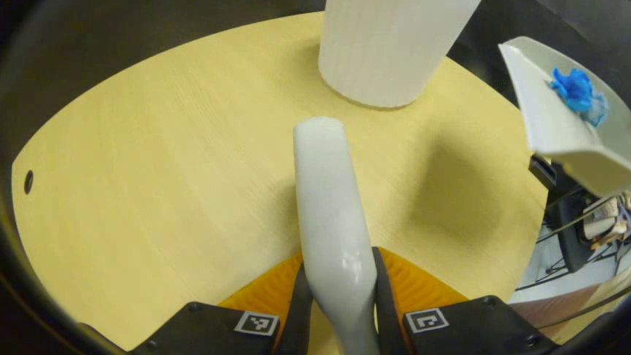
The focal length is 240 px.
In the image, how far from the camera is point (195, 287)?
0.16 metres

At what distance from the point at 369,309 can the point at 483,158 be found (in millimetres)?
272

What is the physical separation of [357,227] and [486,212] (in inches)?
8.06

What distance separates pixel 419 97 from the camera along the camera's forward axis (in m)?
0.29

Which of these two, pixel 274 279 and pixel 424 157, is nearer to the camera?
pixel 274 279

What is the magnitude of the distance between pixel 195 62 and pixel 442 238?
0.40 m

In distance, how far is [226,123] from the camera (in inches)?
8.95

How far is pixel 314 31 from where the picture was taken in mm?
332

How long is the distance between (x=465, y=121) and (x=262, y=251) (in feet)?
1.06

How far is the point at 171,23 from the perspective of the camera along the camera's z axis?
23.2 centimetres

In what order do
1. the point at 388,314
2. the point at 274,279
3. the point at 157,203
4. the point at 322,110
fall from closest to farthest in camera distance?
the point at 388,314 < the point at 274,279 < the point at 157,203 < the point at 322,110

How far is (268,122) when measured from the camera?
0.23m

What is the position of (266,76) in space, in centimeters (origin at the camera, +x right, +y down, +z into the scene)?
(-6.4, -14.0, 26.2)

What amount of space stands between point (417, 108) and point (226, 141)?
0.783 feet

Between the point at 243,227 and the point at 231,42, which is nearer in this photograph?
the point at 243,227

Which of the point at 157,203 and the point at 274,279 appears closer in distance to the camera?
the point at 274,279

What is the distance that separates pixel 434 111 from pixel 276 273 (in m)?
0.29

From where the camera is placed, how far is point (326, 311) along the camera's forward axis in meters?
0.11

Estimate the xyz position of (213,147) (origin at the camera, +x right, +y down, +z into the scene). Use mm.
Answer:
(-101, -31, 214)

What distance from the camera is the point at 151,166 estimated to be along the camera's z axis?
0.20 meters

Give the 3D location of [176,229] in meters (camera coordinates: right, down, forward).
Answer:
(-0.122, 0.056, 0.177)

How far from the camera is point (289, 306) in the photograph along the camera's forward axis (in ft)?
0.30

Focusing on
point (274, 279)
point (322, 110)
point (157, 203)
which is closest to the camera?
point (274, 279)
